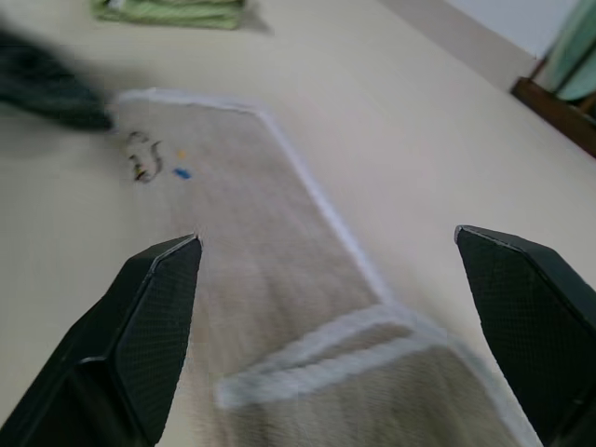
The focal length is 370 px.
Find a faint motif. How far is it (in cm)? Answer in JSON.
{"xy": [145, 156], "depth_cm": 23.5}
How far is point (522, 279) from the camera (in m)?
0.074
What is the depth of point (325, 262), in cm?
20.7
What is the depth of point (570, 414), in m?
0.062
